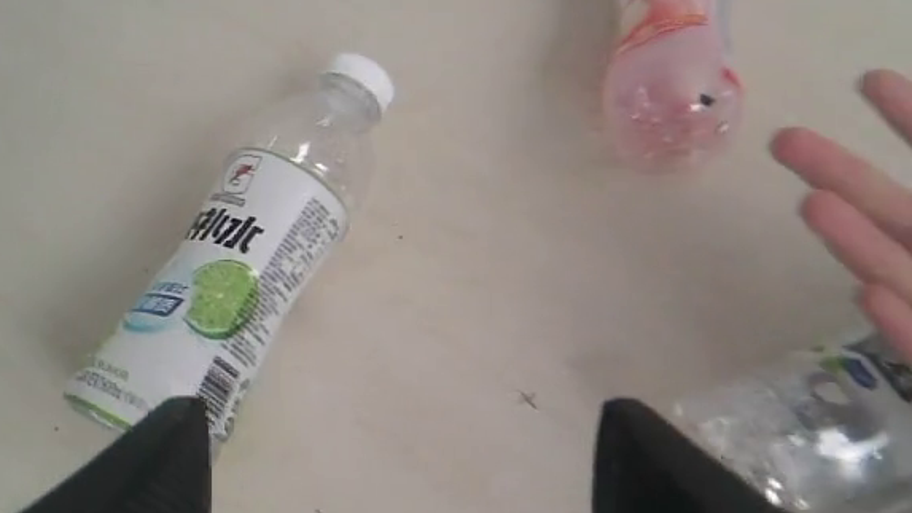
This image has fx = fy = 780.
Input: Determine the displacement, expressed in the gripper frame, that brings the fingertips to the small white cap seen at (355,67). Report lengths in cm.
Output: left by 1.9 centimetres, then up by 1.2 centimetres, then forward by 30.7 centimetres
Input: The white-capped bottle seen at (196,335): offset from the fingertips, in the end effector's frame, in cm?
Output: left by 8.2 centimetres, then down by 8.0 centimetres, then forward by 19.0 centimetres
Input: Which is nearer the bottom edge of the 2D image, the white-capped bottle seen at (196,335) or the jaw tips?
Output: the jaw tips
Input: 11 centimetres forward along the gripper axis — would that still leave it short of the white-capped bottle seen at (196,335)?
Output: yes
